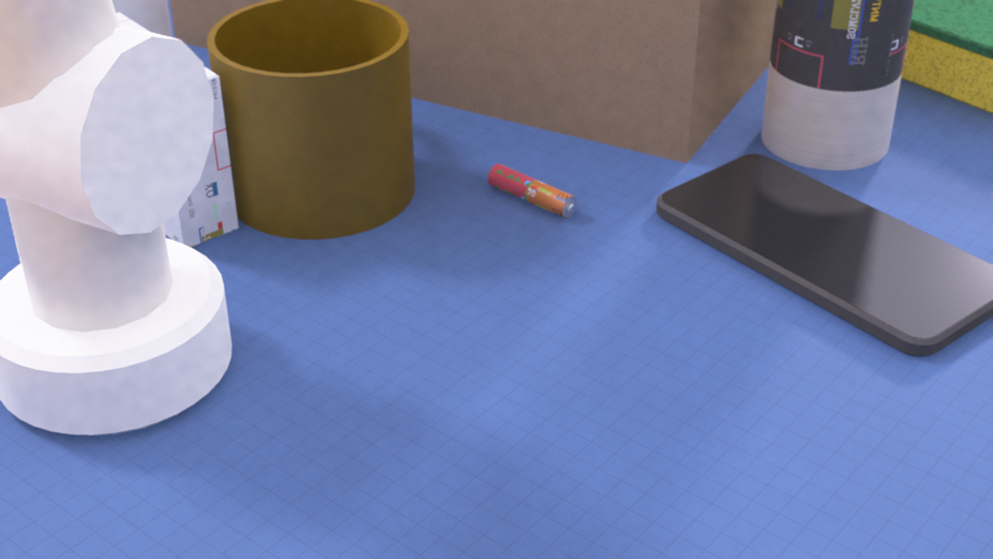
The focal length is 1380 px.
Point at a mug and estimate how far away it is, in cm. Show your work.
Position in the image: (317, 123)
Opposite edges: (224, 122), (412, 114)
Size in the image = √((412 − 224)² + (122 − 114)²) = 188 px
Actual size ≈ 7.9 cm
Distance from the camera = focal length × actual size / size in the image = 1380 × 7.9 / 188 = 58.0 cm
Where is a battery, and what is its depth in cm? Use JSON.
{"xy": [533, 191], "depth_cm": 60.4}
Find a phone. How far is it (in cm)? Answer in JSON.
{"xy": [836, 252], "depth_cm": 56.2}
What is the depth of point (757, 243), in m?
0.568
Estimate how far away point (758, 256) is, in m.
0.561
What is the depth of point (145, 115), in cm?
43.5
